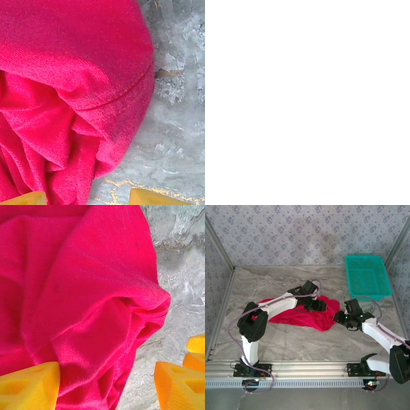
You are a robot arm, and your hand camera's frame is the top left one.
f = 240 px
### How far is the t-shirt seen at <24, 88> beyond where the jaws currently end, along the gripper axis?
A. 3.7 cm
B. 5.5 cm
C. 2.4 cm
B

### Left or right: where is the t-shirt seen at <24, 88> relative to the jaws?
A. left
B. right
A

